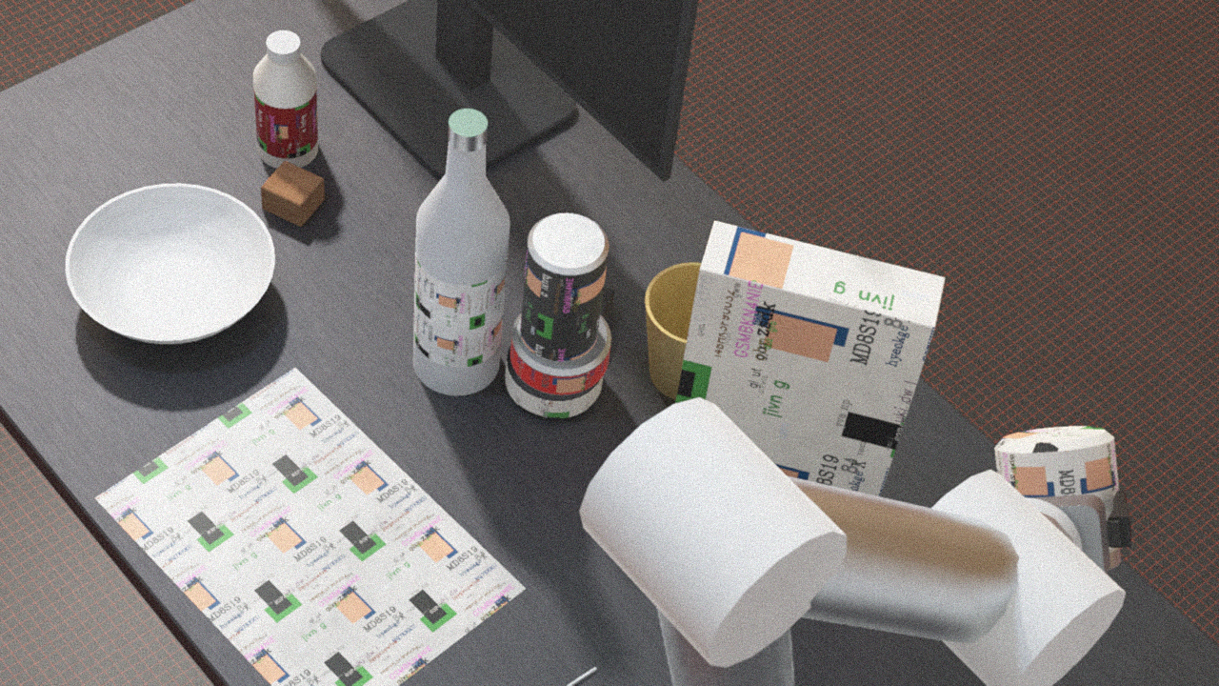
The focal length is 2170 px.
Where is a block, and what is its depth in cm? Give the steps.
Location: (292, 193)
Edges: (266, 181), (318, 205)
Size in pixels = sqrt((318 - 266)^2 + (205 - 181)^2) = 57 px
Actual size: about 5.2 cm
Distance = focal length * actual size / size in pixels = 2170 * 5.2 / 57 = 198.0 cm
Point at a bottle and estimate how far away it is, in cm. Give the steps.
Location: (286, 103)
Edges: (254, 100), (317, 97)
Size in pixels = sqrt((317 - 254)^2 + (100 - 97)^2) = 63 px
Actual size: about 5.7 cm
Distance = focal length * actual size / size in pixels = 2170 * 5.7 / 63 = 196.3 cm
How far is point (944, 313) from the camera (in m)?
2.862
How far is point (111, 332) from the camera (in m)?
1.899
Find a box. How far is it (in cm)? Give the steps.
Location: (809, 352)
Edges: (689, 333), (914, 388)
Size in pixels = sqrt((914 - 689)^2 + (388 - 333)^2) = 232 px
Actual size: about 17.8 cm
Distance = focal length * actual size / size in pixels = 2170 * 17.8 / 232 = 166.5 cm
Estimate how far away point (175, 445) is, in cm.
183.1
